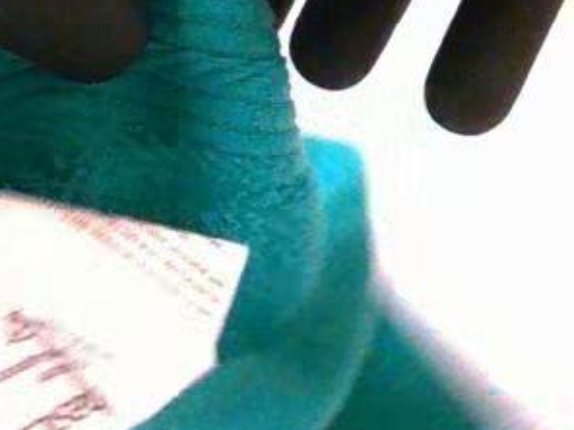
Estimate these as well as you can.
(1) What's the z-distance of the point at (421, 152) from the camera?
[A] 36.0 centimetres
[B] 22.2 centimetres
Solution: A
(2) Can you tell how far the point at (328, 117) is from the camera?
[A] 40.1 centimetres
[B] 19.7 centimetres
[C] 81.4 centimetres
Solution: A
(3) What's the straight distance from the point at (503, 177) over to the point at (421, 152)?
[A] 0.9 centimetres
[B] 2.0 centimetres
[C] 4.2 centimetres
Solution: C
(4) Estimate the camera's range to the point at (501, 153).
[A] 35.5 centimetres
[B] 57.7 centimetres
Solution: A
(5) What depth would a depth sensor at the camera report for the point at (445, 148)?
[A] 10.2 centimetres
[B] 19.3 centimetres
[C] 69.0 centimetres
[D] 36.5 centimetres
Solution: D
